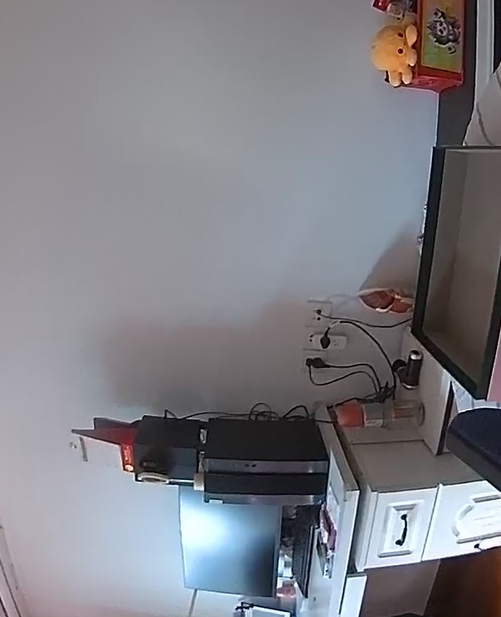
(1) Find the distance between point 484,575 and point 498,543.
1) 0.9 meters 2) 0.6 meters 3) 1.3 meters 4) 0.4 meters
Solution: 2
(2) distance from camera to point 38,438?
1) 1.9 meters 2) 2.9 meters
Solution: 1
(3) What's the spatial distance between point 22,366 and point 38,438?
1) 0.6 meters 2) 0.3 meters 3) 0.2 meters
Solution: 2
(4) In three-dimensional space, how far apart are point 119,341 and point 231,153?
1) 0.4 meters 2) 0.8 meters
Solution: 2
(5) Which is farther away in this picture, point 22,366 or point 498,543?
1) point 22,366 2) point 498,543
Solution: 1
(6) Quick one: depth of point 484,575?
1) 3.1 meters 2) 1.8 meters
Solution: 2
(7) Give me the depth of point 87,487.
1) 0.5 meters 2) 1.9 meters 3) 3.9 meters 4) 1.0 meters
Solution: 2
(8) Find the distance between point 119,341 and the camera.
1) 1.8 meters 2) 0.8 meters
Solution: 1
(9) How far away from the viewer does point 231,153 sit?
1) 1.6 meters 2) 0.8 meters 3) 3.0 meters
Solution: 1
